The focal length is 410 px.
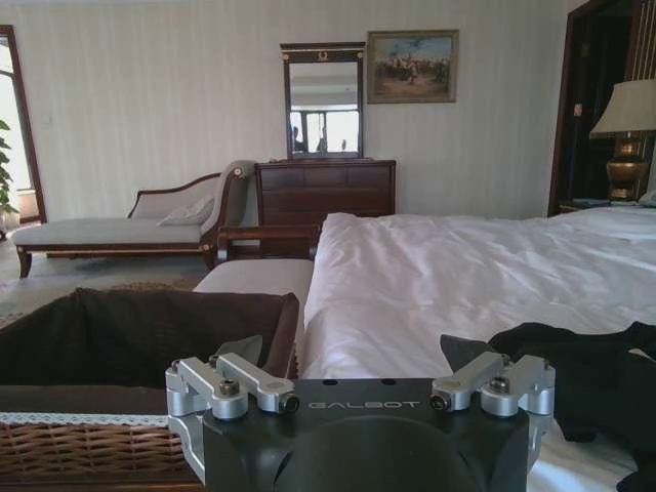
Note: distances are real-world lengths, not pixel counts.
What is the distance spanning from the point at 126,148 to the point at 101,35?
95.1 cm

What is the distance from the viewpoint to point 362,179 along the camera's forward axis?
3296 millimetres

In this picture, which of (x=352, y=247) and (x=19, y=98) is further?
(x=19, y=98)

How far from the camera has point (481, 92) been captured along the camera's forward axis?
3.62 m

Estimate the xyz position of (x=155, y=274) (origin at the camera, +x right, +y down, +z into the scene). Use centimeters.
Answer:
(-137.9, 18.0, 318.1)

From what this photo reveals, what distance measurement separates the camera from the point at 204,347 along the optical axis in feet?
2.38

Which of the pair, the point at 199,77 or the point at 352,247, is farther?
the point at 199,77

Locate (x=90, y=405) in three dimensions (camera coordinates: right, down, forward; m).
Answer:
(-0.256, 0.165, 0.428)

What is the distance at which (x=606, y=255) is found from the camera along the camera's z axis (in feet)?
3.73

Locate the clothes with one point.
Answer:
(595,380)

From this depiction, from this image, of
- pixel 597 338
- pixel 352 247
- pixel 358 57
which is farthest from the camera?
pixel 358 57

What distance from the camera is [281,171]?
10.720 feet

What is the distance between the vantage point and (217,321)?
0.71m

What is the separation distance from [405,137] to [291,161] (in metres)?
1.11

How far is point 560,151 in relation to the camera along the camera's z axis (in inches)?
142.06

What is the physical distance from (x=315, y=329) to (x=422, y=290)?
30.1 cm

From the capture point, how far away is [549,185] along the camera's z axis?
12.432ft

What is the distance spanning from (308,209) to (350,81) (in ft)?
4.00

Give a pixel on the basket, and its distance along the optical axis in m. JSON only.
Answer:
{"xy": [92, 451], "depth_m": 0.451}
